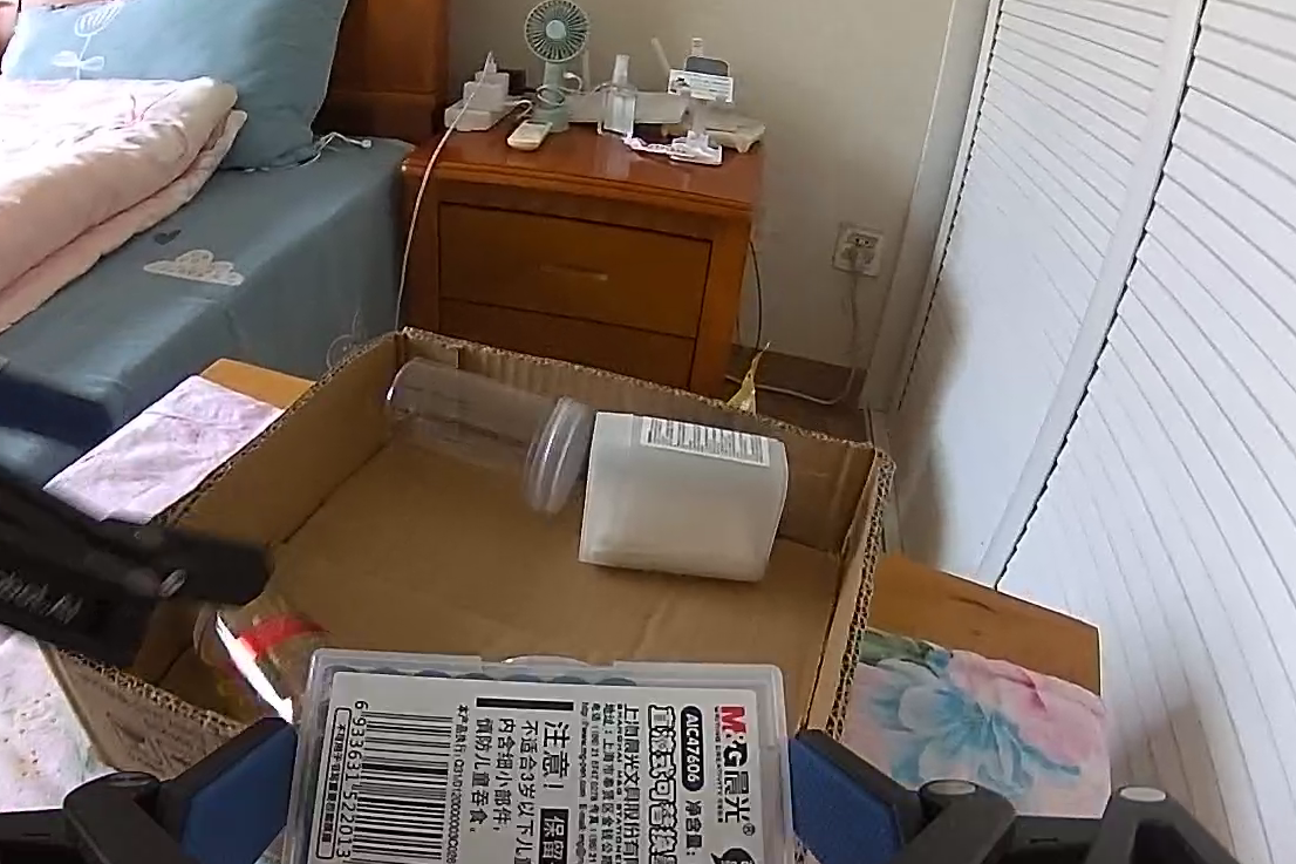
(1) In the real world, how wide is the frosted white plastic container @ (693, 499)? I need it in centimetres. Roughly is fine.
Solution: 8cm.
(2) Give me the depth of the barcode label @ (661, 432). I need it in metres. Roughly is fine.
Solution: 0.36m.
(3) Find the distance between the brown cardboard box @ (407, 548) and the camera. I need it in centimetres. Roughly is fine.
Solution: 39cm.
